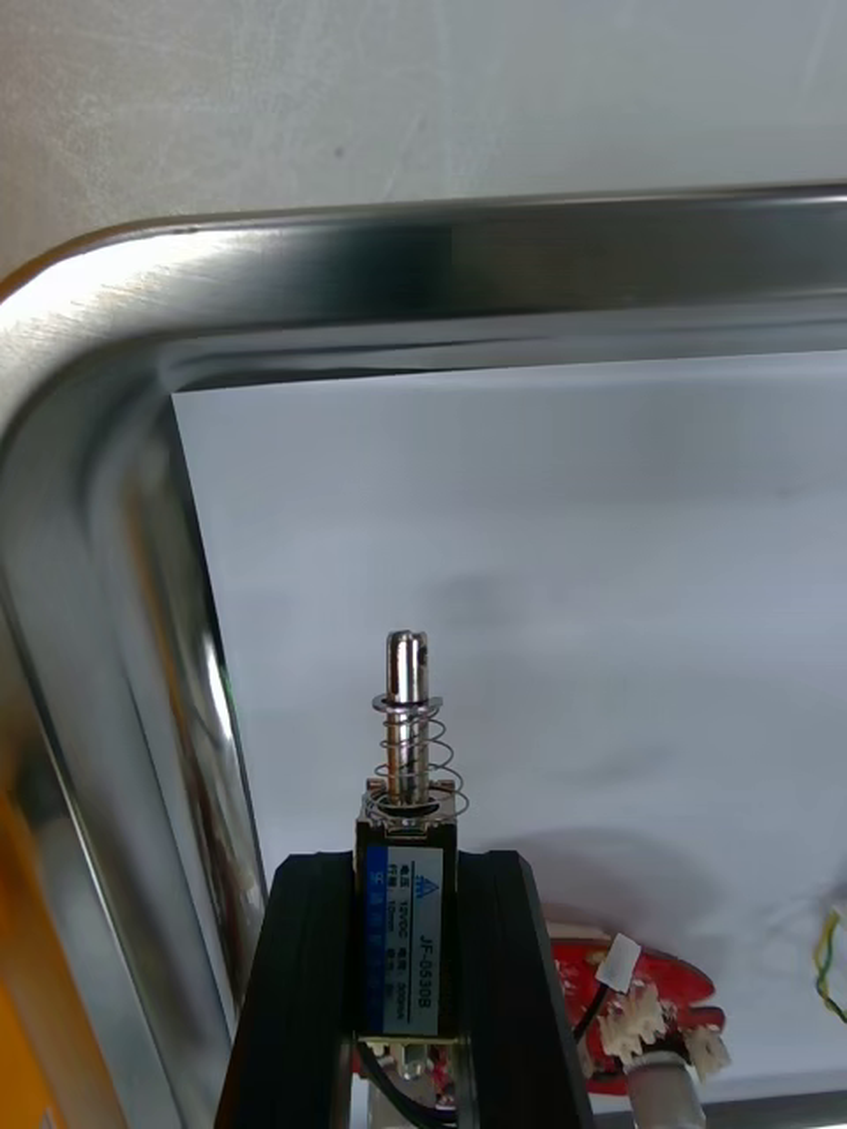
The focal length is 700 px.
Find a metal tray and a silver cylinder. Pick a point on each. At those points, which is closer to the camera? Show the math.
Metal tray: at (119, 743), depth: about 11.1 cm
Silver cylinder: at (660, 1087), depth: about 16.0 cm
Comparison: 11.1 < 16.0
Closer to the camera: metal tray
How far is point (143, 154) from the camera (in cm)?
9.6
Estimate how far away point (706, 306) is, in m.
0.08
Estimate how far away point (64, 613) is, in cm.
9.8
